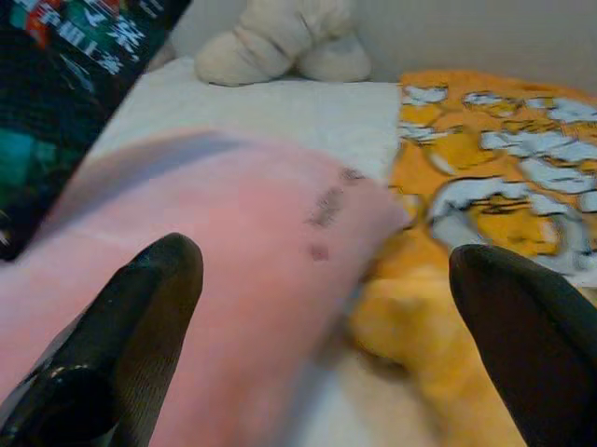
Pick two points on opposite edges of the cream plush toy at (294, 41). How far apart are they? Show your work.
Actual span ~ 39.4 cm
Opposite edges: (206, 44), (357, 39)
Span in pixels = sqrt((357 - 206)**2 + (44 - 39)**2) = 151 px
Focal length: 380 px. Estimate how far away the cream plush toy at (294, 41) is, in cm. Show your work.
Distance from the camera = focal length * actual span / span in pixels = 380 * 39.4 / 151 = 99.2 cm
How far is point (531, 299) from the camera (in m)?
0.071
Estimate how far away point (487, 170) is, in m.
0.517
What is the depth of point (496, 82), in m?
0.927
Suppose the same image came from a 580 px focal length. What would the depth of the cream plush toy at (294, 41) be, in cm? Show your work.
Distance from the camera = focal length * actual span / span in pixels = 580 * 39.4 / 151 = 151.3 cm
